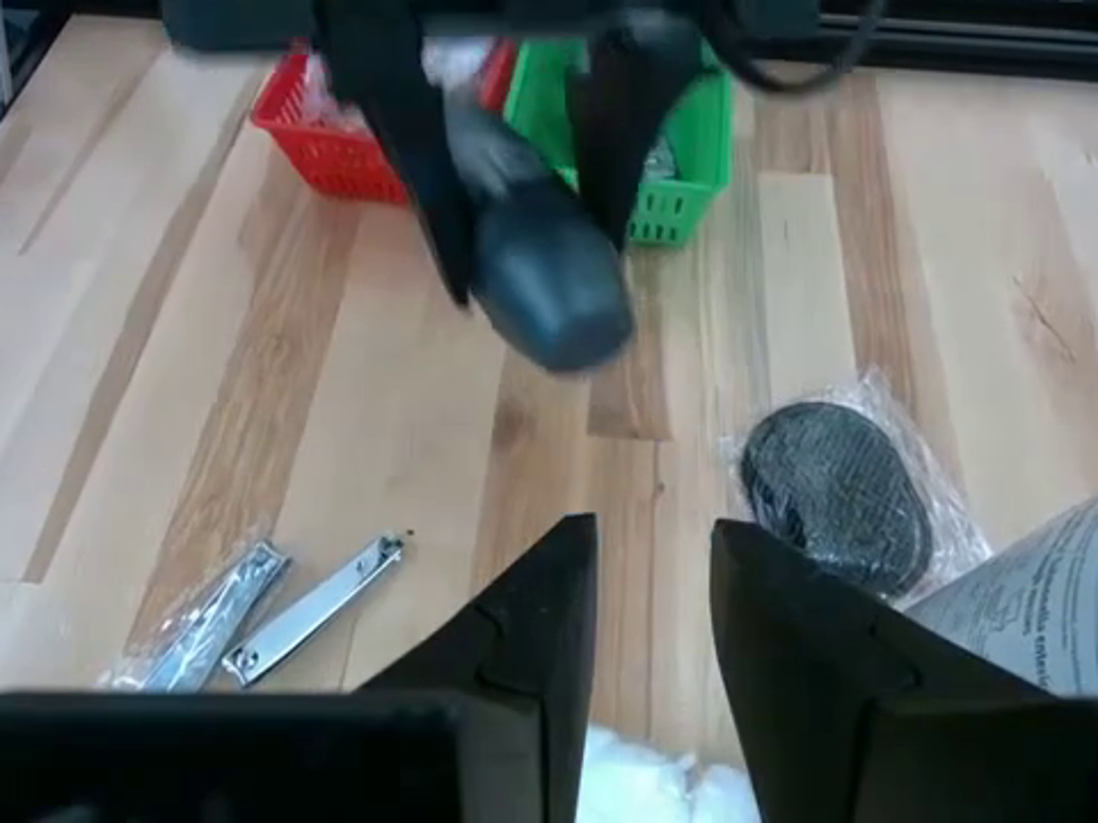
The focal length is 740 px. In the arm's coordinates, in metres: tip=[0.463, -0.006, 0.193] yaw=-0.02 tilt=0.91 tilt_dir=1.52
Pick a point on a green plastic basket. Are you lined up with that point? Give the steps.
Green plastic basket: at (671, 204)
Spot straight below the gripper: (597, 741)
Error right in the image ~ 0.036 m
Error up in the image ~ 0.237 m
Image right, in the arm's axes = (cos(yaw), sin(yaw)) = (cos(-0.02), sin(-0.02)) = (1.000, -0.020)
Image up, in the arm's axes = (-sin(yaw), cos(yaw)) = (0.020, 1.000)
Move = error right * image right + error up * image up = 0.036 * (1.000, -0.020) + 0.237 * (0.020, 1.000) = (0.041, 0.236) m
Target = tip + move = (0.463, -0.006) + (0.041, 0.236) = (0.504, 0.230) m
Distance to move = sqrt(0.041**2 + 0.236**2) = 0.240 m
Lined up (within 0.02 m)? 0.240 >= 0.02, so no
